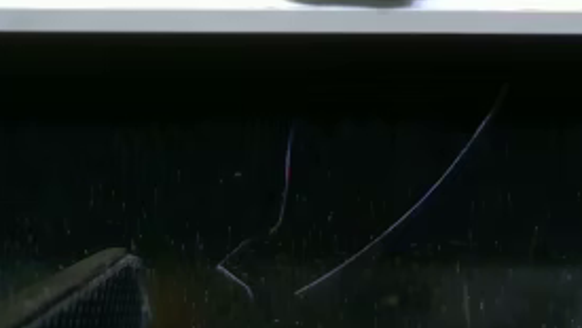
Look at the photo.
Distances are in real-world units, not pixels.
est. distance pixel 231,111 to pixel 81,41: 5.7 inches
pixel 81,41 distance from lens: 19.4 inches
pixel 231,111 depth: 16.1 inches
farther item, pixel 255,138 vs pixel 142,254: Pixel 255,138
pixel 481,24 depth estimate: 11.1 inches
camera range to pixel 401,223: 12.7 inches
